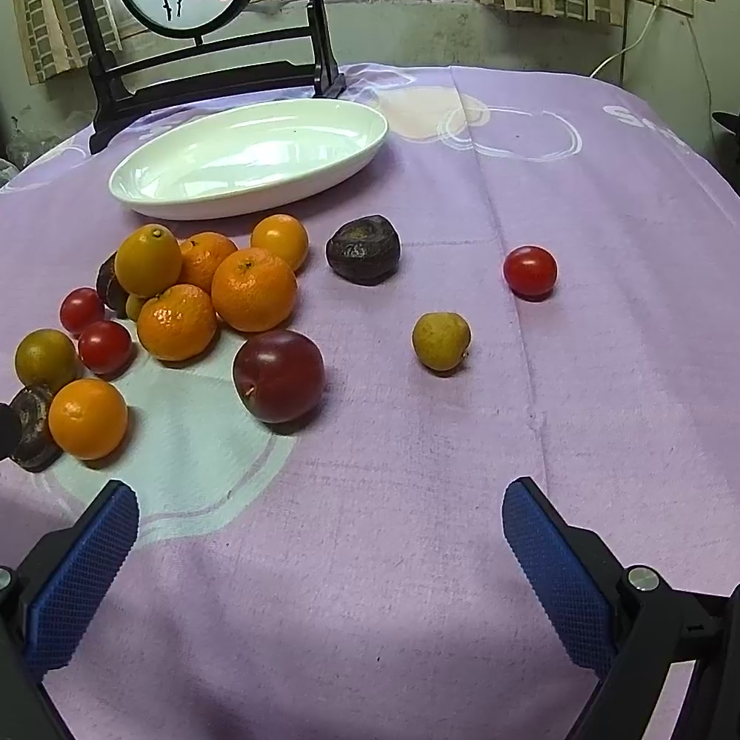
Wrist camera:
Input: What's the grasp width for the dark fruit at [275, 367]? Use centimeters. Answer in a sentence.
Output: To grasp the dark fruit at [275, 367], the gripper must open about 3.8 centimeters.
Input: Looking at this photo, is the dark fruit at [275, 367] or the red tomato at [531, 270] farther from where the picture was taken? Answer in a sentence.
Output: Between the dark fruit at [275, 367] and the red tomato at [531, 270], the object deeper in the scene is the red tomato.
